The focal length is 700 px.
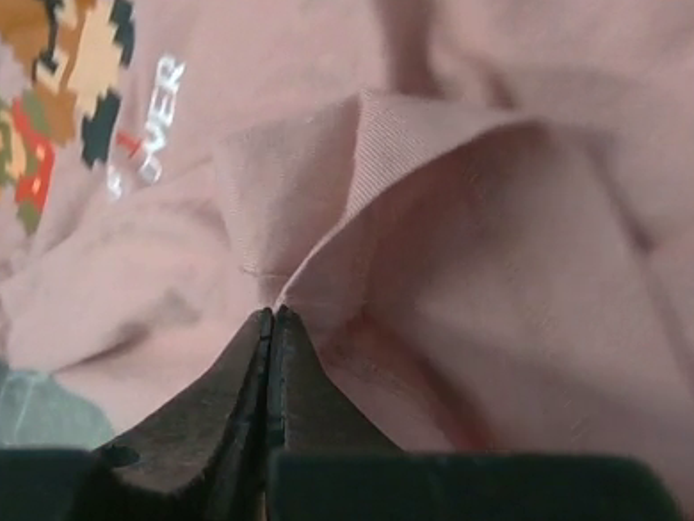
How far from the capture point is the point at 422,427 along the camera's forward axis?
0.18m

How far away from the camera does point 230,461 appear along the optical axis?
0.07m

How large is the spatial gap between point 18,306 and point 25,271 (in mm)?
23

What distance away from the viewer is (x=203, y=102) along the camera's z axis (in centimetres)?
26.6

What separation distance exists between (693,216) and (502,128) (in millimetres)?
45

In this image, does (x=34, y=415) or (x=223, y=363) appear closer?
(x=223, y=363)

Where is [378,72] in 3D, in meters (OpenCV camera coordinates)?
(0.009, -0.054, 0.200)

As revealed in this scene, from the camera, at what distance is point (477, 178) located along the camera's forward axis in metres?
0.17

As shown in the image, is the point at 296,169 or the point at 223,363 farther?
the point at 296,169

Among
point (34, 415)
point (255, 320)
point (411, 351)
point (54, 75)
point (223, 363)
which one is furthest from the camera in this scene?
point (34, 415)

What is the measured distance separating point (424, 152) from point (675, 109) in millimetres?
53

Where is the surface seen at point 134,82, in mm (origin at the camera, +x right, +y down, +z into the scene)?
(-93, -78, 298)

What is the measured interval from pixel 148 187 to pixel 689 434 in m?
0.22

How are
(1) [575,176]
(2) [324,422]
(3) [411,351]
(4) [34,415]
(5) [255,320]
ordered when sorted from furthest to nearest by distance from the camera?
(4) [34,415] → (3) [411,351] → (1) [575,176] → (5) [255,320] → (2) [324,422]

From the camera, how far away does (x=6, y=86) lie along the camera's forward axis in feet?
1.21

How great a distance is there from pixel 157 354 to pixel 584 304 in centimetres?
19.5

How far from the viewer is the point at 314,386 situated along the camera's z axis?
10.0cm

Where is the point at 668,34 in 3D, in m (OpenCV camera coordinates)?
(0.067, -0.048, 0.149)

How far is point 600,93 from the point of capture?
161 mm

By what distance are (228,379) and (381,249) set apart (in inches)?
3.54

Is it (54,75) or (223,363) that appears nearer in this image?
(223,363)

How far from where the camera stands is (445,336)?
0.18 meters

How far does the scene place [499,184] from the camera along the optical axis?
0.566 ft
